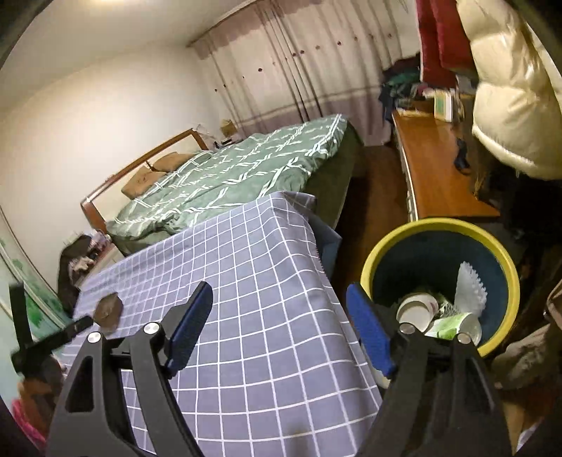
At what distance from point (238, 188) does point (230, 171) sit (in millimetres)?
425

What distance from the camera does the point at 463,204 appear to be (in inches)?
16.95

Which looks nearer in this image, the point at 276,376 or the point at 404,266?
the point at 276,376

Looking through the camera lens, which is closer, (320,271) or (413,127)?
(320,271)

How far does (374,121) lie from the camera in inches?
90.09

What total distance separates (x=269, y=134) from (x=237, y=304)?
2.126 meters

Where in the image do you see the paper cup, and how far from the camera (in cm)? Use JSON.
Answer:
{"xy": [416, 310], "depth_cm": 26.2}

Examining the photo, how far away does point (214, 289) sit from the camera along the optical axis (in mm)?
272

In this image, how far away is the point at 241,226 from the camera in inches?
13.82

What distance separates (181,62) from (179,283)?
3763 millimetres

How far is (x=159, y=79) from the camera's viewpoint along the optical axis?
2187 mm

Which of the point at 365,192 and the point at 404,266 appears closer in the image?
the point at 404,266

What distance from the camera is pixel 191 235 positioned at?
384mm

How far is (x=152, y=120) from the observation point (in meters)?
2.240

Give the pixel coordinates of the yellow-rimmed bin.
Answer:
(506,260)

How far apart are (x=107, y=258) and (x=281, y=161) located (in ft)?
5.826

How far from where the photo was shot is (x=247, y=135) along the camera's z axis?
3.177 m

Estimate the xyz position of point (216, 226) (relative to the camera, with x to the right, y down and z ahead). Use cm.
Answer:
(-11.3, -0.7, 37.7)

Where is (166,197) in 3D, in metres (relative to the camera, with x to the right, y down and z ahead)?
(-0.961, -0.277, 1.650)
